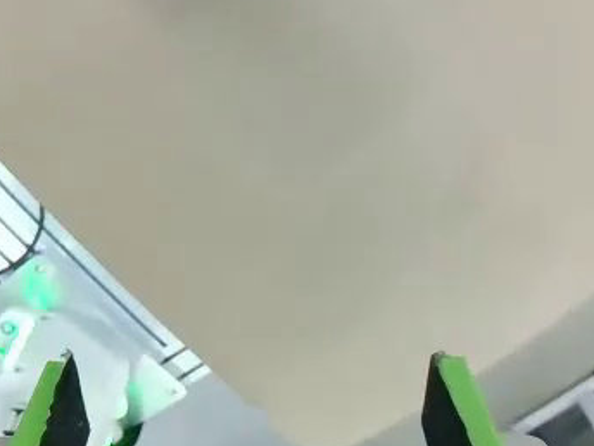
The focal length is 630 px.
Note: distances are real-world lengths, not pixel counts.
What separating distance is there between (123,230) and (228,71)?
0.142m

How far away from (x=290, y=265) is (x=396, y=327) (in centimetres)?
11.5

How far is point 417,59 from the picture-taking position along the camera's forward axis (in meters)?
0.414

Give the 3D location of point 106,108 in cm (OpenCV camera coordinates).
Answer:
(-12.8, -7.7, 40.2)

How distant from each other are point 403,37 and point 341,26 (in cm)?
4.4

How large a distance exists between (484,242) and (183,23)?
0.290 meters

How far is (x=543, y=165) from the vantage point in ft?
1.537

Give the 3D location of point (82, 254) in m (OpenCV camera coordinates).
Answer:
(-0.221, 0.034, 0.618)

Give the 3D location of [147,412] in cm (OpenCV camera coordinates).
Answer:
(-17.1, 22.2, 69.2)

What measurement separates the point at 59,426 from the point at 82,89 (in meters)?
0.320

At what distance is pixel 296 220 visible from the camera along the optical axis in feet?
1.514

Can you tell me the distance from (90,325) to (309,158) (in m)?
0.333

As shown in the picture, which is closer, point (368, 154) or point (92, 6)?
point (92, 6)

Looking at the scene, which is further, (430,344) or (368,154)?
(430,344)

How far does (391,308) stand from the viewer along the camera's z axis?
20.24 inches

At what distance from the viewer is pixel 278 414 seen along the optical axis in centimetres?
55.7

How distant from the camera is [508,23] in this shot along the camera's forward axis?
0.409 metres

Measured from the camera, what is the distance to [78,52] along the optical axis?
381mm

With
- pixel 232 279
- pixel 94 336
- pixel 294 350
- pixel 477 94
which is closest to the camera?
pixel 477 94

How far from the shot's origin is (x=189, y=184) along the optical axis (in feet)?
1.434

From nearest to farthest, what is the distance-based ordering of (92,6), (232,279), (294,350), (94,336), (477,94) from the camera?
(92,6) → (477,94) → (232,279) → (294,350) → (94,336)

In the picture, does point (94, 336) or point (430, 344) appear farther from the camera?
point (94, 336)

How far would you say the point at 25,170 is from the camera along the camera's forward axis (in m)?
0.414
